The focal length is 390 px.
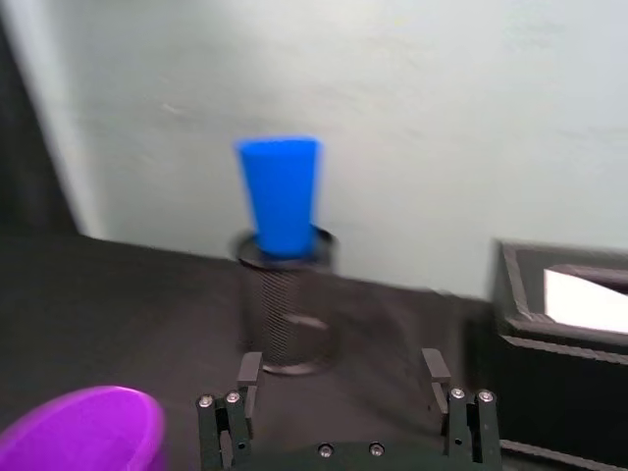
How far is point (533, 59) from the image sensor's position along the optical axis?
0.563m

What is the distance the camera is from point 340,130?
0.704 meters

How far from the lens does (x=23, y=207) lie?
2.871ft

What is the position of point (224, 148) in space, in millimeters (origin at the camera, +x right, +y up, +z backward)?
(-187, 183, -809)

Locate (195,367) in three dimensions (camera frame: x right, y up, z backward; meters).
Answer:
(-0.097, -0.109, -0.318)

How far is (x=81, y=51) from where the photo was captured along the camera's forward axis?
33.54 inches

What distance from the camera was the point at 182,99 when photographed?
0.803m

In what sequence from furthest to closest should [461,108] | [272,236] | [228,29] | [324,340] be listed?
[228,29]
[461,108]
[324,340]
[272,236]

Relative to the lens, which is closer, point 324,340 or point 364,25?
point 324,340

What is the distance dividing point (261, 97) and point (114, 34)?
364mm

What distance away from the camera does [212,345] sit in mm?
346

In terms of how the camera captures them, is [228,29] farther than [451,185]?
Yes

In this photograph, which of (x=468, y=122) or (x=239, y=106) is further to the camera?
(x=239, y=106)

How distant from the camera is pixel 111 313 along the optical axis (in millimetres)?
402

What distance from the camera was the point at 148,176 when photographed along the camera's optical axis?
2.990ft

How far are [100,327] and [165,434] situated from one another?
17.0cm

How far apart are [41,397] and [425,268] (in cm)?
62.1

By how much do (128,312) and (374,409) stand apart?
0.275m

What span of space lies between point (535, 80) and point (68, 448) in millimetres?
680

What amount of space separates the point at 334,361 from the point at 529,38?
0.545m

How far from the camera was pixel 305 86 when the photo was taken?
0.699 m

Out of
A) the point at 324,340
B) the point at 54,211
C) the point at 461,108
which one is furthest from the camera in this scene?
the point at 54,211

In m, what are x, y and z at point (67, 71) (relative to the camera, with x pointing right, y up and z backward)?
(-0.570, 0.382, -0.886)
